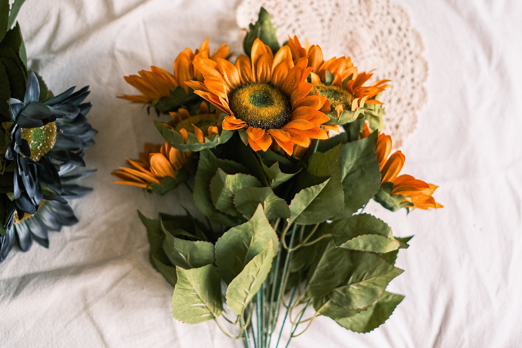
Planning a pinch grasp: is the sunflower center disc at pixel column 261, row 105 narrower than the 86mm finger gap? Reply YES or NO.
YES

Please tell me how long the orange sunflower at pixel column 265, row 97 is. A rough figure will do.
103mm

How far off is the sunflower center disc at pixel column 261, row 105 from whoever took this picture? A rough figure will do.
355mm

